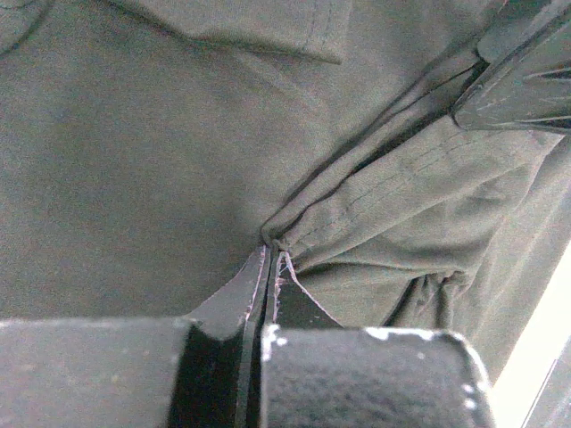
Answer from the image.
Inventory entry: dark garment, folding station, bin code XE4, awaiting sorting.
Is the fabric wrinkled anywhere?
Yes, it is.
How far from the camera would you say the black t-shirt at x=178, y=160 is, in cm?
12.6
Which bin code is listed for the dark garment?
XE4
Depth reading at the spot at x=492, y=152, in cm?
17.0
What distance separates the spot at x=434, y=104 from the camera, in cm?
16.3
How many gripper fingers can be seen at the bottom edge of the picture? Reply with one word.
Two
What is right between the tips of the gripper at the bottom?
A pinched fold of the dark fabric is between the gripper tips.
